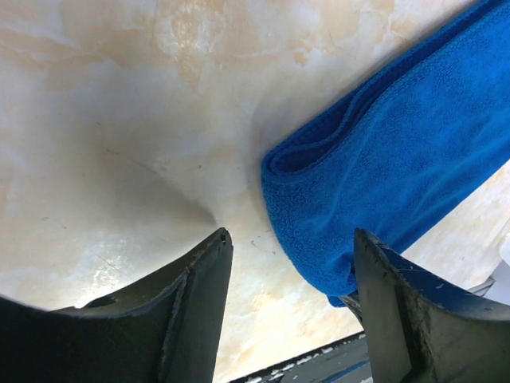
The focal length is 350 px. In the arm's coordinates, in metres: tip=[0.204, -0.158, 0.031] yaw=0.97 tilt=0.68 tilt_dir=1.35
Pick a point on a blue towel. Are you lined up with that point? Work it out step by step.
Blue towel: at (386, 161)
Spot straight below the gripper: (272, 217)
Gap right in the picture ≈ 0.071 m
Gap up in the picture ≈ 0.006 m
Picture right, in the arm's axes = (cos(yaw), sin(yaw)) = (cos(0.97), sin(0.97)) = (0.565, 0.825)
Picture up, in the arm's axes = (-sin(yaw), cos(yaw)) = (-0.825, 0.565)
Move = gap right × picture right + gap up × picture up = 0.071 × (0.565, 0.825) + 0.006 × (-0.825, 0.565) = (0.035, 0.062) m
Goal = tip + move = (0.204, -0.158) + (0.035, 0.062) = (0.239, -0.096) m
Distance to move = √(0.035² + 0.062²) = 0.071 m
Lined up (within 0.02 m)? 0.071 ≥ 0.02, so no
